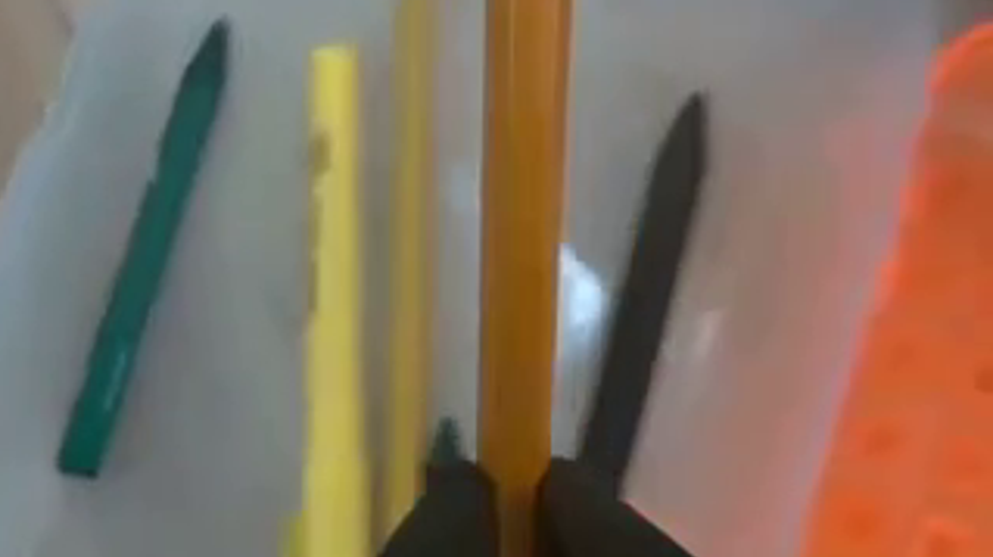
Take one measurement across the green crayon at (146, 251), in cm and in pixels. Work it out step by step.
True size ≈ 8.8 cm
Opposite edges: (76, 474), (221, 20)
Apparent size = sqrt((221 - 76)^2 + (474 - 20)^2) = 477 px
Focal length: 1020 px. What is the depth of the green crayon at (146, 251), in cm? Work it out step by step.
Distance = focal length * true size / apparent size = 1020 * 8.8 / 477 = 18.8 cm
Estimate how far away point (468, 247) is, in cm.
18.9
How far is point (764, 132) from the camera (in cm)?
19.4
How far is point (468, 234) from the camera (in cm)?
18.9
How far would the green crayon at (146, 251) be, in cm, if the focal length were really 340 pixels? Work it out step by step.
Distance = focal length * true size / apparent size = 340 * 8.8 / 477 = 6.3 cm
